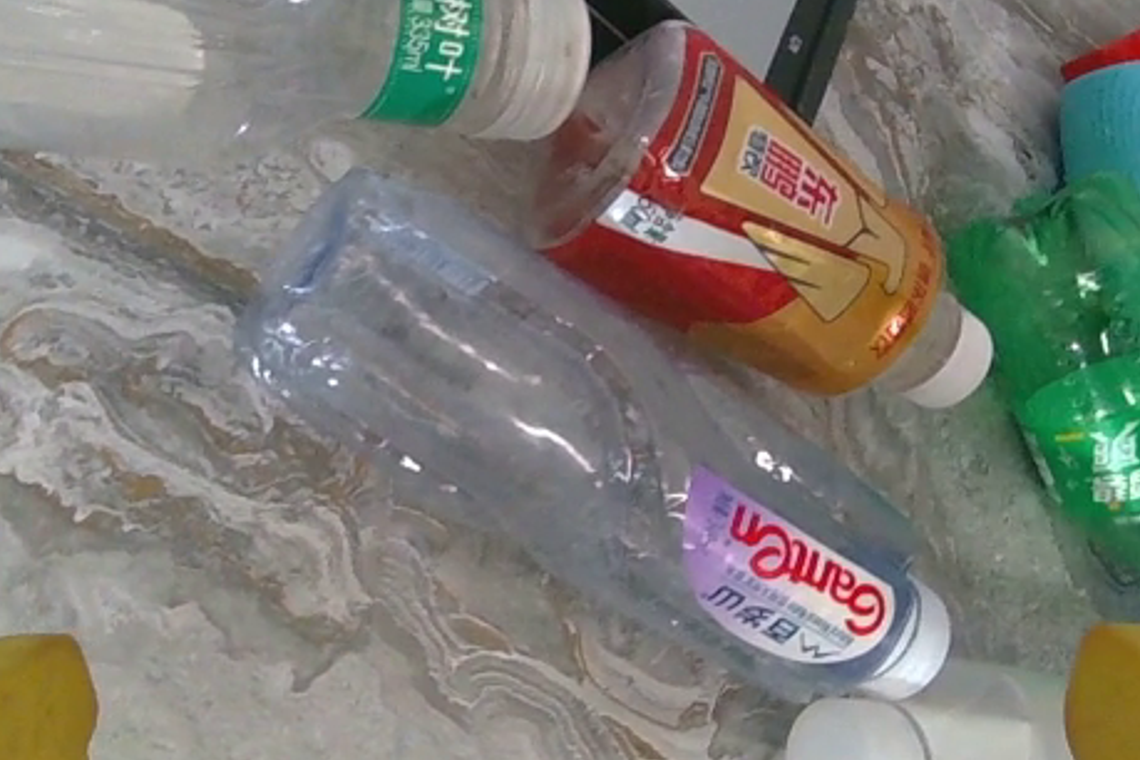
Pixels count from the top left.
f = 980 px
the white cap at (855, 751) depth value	9 inches
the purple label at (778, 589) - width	1 inch
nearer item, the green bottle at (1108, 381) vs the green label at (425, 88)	the green label
